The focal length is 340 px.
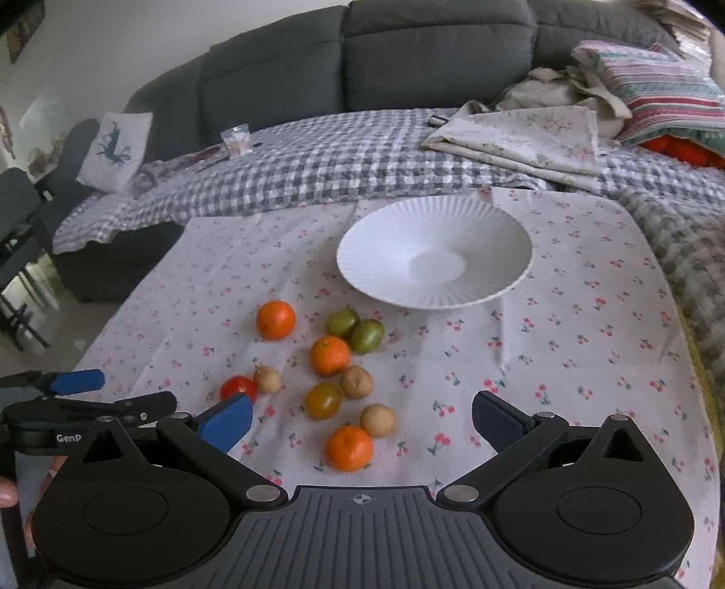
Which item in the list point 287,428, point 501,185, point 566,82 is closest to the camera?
point 287,428

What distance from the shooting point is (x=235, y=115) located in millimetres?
1003

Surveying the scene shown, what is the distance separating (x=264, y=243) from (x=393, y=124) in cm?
46.5

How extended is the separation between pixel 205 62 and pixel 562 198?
137.1 centimetres

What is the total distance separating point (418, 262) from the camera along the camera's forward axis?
39.1 centimetres

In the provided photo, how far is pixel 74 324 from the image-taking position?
1.163 metres

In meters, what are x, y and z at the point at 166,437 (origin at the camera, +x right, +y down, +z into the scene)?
(-0.051, 0.032, 0.072)

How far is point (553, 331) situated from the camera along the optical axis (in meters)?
0.282

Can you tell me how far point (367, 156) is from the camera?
55.1 centimetres

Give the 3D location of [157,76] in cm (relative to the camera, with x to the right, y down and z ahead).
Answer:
(-100.2, -115.0, 111.0)

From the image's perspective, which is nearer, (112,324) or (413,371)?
(413,371)

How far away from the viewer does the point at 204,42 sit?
3.310 feet

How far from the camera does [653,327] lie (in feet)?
0.781

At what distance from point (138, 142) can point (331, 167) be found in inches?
44.00

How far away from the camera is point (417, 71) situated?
0.774 metres

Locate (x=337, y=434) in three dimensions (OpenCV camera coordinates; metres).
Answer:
(-0.019, 0.088, 0.234)

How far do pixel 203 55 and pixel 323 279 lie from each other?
1351mm

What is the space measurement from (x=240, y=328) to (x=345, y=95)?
89.3 cm

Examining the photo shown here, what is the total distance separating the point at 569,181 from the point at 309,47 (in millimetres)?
936

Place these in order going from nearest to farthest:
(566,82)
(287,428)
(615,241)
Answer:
(287,428), (615,241), (566,82)

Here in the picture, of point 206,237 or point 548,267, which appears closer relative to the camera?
point 548,267

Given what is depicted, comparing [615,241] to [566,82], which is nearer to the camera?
[615,241]

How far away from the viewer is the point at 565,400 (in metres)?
0.231
